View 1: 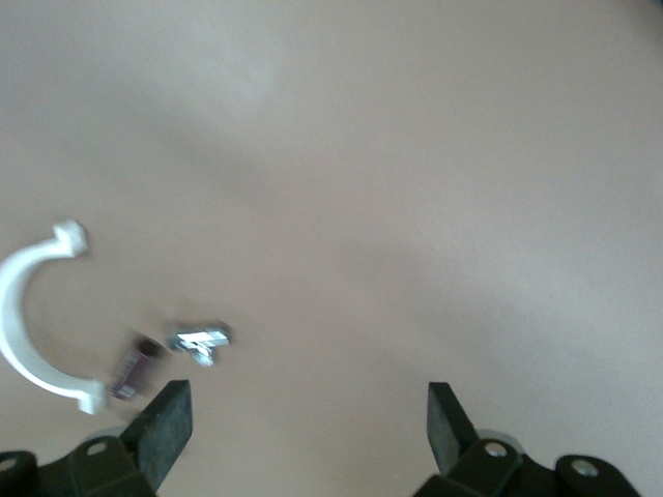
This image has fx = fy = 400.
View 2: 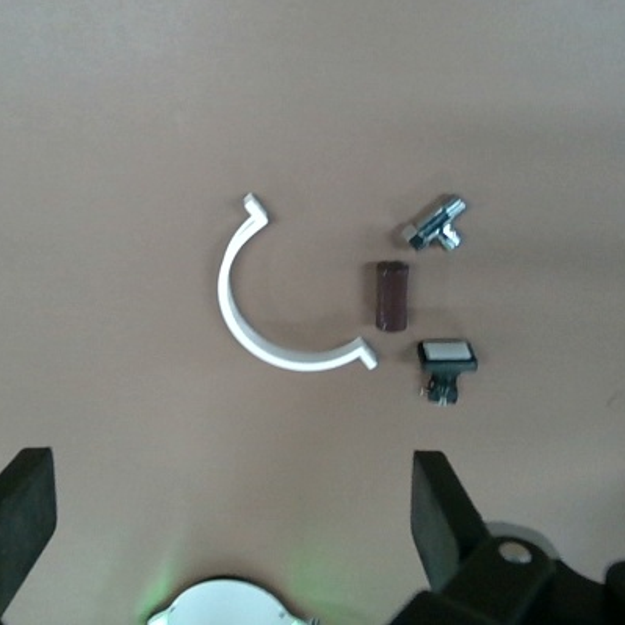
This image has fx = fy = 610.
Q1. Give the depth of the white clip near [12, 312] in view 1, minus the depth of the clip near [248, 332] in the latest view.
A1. -0.166m

